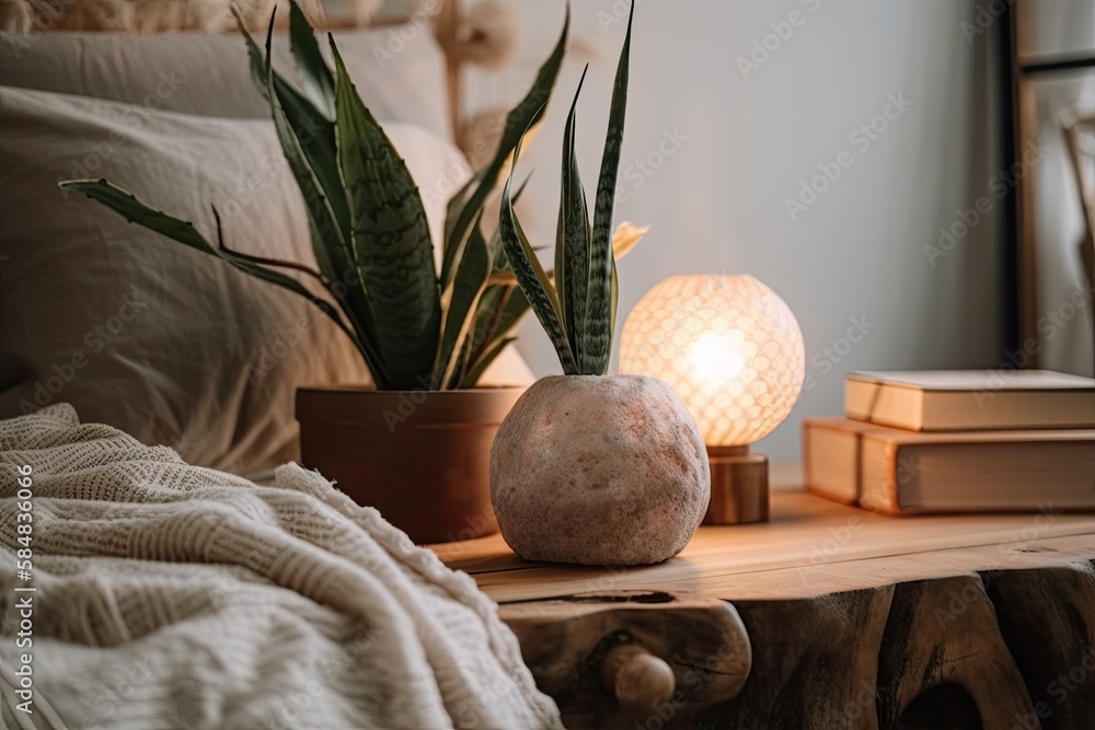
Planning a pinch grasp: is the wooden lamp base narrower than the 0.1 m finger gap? Yes.
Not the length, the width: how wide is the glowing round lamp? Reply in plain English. The glowing round lamp is roughly 0.15 m across.
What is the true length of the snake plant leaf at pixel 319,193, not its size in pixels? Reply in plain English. In the real world, the longest dimension of the snake plant leaf at pixel 319,193 is about 0.32 m.
